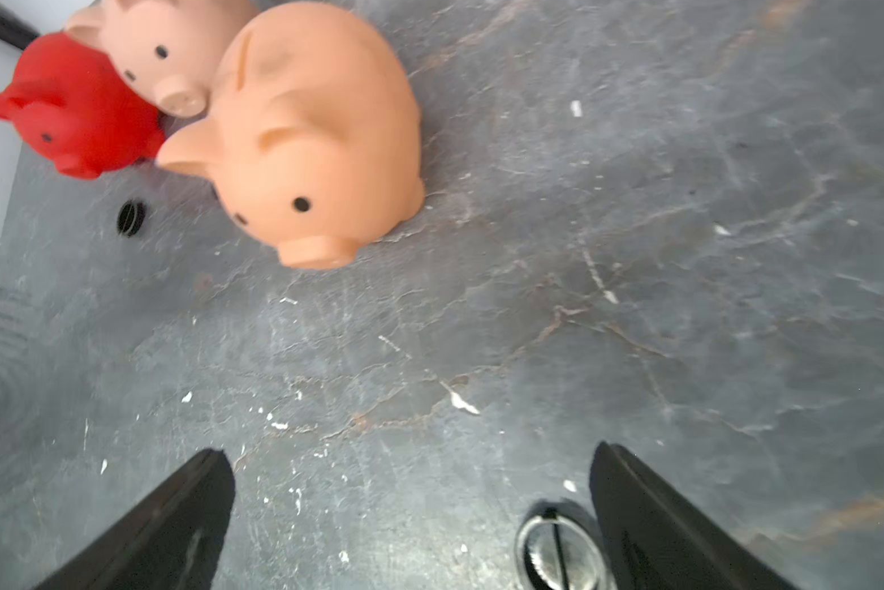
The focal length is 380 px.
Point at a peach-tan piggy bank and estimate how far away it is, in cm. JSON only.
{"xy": [306, 140], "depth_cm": 14.7}
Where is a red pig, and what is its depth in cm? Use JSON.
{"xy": [77, 114], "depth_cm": 31.4}
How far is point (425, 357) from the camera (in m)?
0.206
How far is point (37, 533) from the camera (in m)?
0.351
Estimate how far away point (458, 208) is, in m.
0.214
